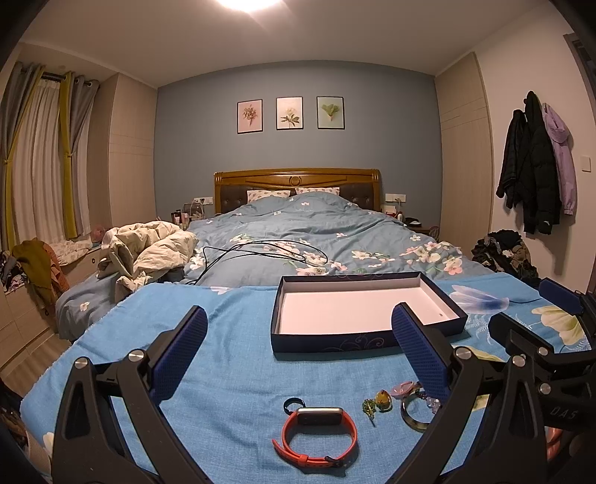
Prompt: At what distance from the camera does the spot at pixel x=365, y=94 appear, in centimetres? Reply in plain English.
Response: Measured from the camera, the spot at pixel x=365, y=94 is 215.2 centimetres away.

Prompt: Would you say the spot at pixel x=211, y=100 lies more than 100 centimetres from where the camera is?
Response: yes

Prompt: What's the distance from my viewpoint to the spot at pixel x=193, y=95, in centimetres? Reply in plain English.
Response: The estimated depth of the spot at pixel x=193, y=95 from the camera is 222.2 centimetres.

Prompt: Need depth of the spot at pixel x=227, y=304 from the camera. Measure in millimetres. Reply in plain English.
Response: The camera is separated from the spot at pixel x=227, y=304 by 395 millimetres.

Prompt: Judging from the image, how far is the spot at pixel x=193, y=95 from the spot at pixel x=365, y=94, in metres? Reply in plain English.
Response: distance from the spot at pixel x=193, y=95 to the spot at pixel x=365, y=94 is roughly 2.097 metres

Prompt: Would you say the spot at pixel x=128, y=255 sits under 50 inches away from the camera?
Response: yes

